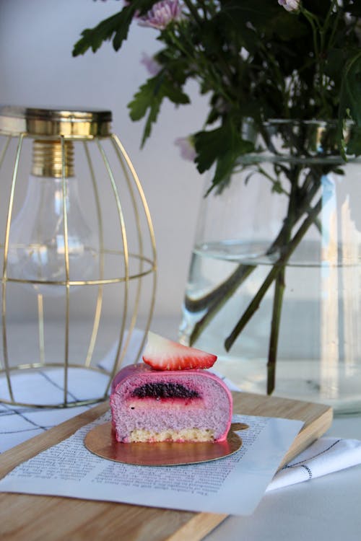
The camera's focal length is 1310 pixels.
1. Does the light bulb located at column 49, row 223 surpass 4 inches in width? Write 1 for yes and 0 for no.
0
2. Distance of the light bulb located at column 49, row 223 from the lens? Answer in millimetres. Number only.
872
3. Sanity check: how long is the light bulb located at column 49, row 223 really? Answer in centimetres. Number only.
10.3
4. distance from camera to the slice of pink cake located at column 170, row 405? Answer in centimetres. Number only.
75.9
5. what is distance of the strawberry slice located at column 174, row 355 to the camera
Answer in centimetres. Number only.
75.5
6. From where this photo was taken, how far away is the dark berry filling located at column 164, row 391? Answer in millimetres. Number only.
757
